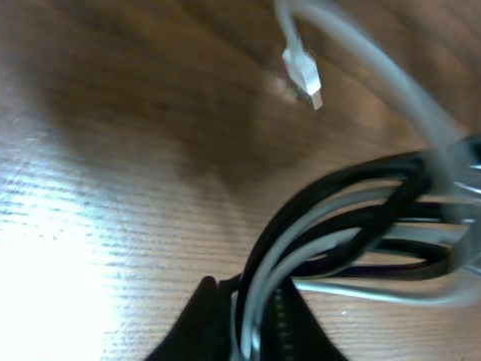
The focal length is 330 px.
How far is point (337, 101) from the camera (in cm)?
14.8
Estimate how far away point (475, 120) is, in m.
0.193
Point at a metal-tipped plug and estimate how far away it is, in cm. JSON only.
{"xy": [300, 61], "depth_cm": 13.4}
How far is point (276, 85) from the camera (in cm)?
13.3
